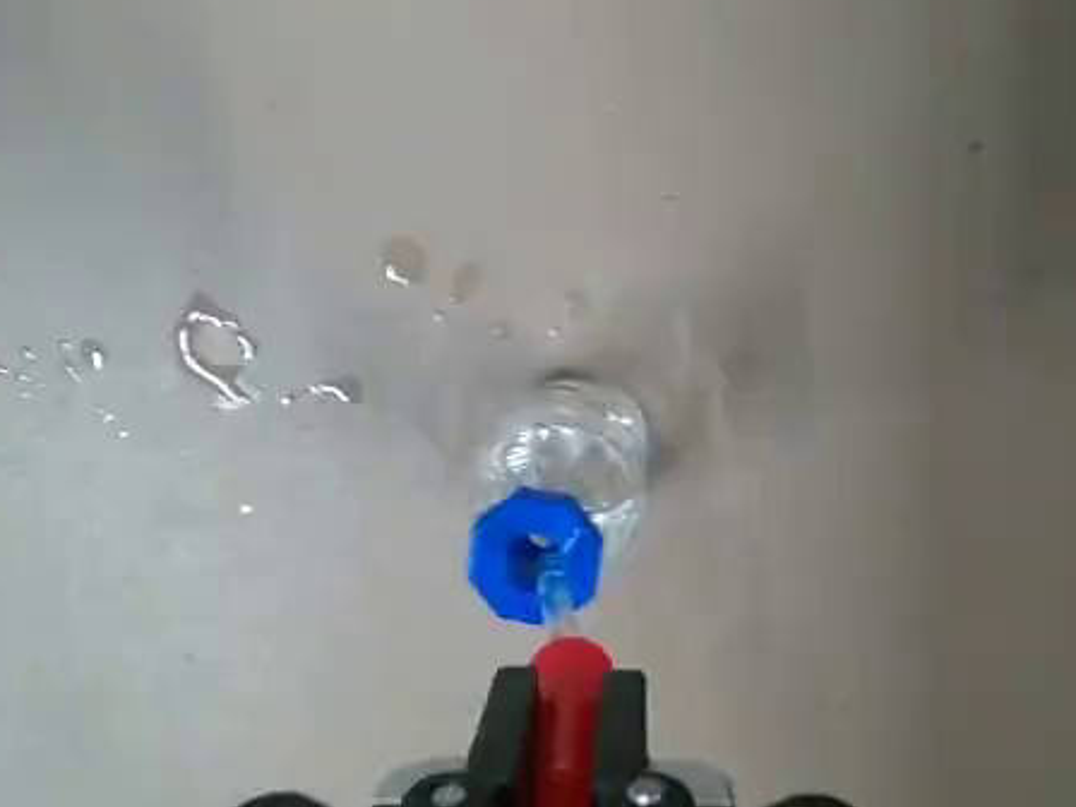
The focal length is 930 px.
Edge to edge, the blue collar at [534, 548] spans 0.034 m.
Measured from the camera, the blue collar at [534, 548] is 0.243 m away.
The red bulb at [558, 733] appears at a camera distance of 0.139 m.
